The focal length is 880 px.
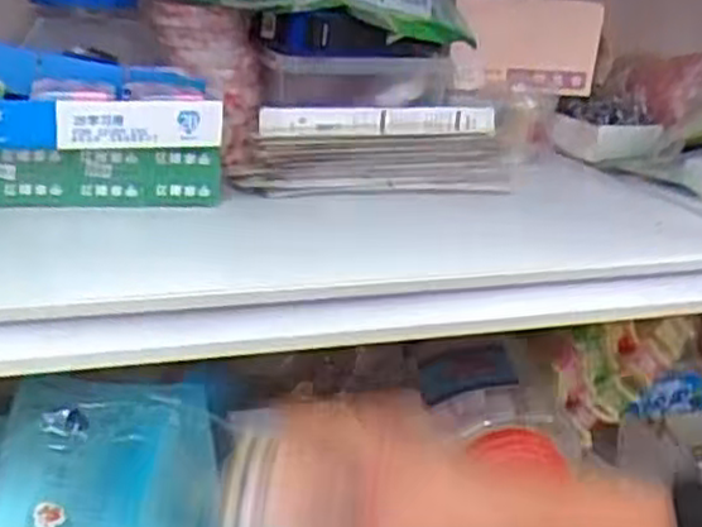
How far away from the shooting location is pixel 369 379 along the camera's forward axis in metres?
1.050

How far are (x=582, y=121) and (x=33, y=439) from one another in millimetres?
699

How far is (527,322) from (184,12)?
44.3 cm

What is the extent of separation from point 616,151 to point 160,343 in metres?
0.640

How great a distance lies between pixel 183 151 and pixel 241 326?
0.207m

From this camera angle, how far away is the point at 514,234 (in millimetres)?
884

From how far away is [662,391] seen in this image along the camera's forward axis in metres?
1.259

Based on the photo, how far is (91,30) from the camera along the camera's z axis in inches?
34.05

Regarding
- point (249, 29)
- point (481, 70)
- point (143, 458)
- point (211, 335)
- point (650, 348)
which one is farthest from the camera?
point (650, 348)

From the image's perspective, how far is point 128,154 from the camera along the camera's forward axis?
756 mm

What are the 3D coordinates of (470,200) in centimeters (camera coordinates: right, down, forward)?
(12.0, -6.4, 88.9)

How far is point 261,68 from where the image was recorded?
901 millimetres

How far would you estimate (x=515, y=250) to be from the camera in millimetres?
885

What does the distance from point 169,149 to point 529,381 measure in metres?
0.583

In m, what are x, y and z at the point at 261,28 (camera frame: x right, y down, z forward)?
(-0.088, -0.232, 0.871)

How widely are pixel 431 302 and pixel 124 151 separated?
0.295 metres

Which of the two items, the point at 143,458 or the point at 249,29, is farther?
the point at 249,29

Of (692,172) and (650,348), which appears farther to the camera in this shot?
(650,348)

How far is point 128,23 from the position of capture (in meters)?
0.862

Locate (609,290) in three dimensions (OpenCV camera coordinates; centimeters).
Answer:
(21.2, 2.2, 72.9)

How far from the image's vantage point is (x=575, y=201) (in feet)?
2.981

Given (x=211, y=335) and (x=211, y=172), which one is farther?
(x=211, y=172)

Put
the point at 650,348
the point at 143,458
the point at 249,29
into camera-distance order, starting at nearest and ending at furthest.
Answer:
the point at 143,458 → the point at 249,29 → the point at 650,348
